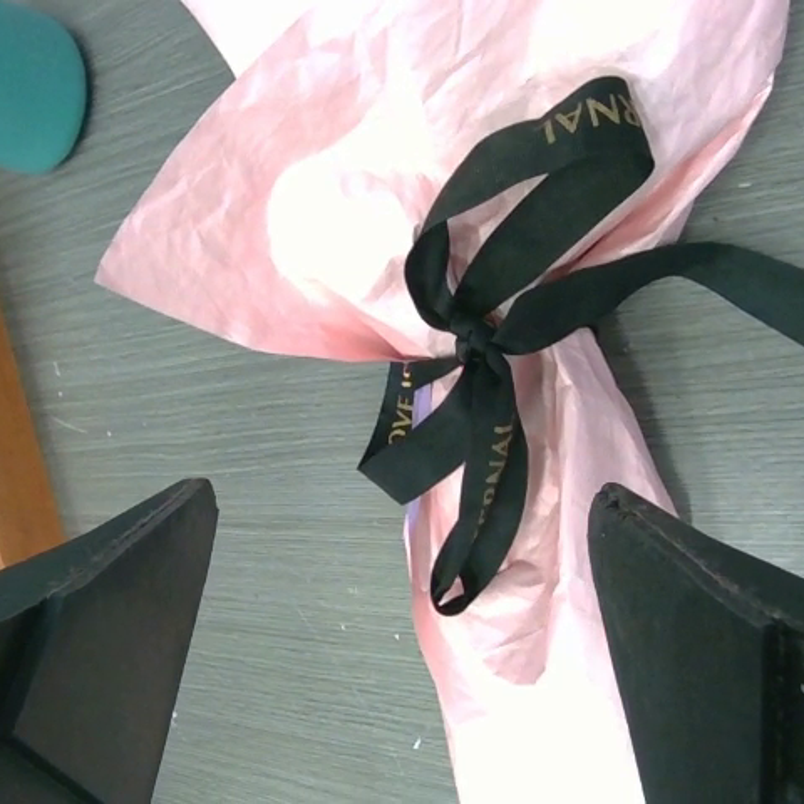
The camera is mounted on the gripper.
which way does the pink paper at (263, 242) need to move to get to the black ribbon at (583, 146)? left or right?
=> right
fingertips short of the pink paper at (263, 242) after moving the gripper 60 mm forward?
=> yes
